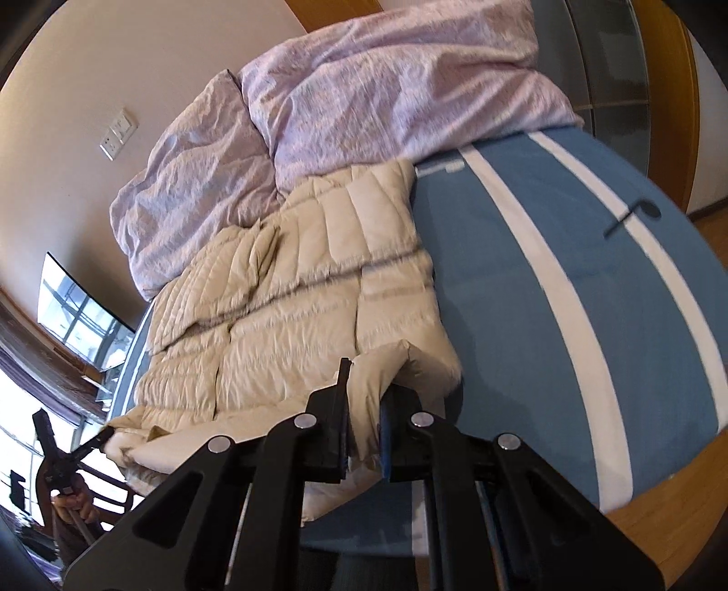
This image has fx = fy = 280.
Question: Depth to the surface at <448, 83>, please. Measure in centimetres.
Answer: Close to 33.0 cm.

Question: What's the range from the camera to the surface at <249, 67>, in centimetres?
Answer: Roughly 38.4 cm from the viewpoint.

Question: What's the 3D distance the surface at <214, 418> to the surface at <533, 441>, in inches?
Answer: I'd say 12.1 in.

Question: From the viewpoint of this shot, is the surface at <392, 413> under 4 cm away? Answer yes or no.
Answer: no

